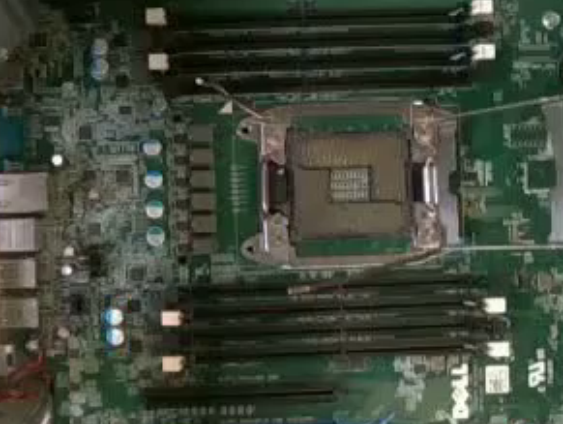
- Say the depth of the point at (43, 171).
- 13.3 inches
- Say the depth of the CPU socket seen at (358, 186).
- 14.4 inches
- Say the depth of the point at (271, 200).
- 14.2 inches
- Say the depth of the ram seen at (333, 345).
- 14.3 inches
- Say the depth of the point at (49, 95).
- 13.7 inches
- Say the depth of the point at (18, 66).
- 12.8 inches
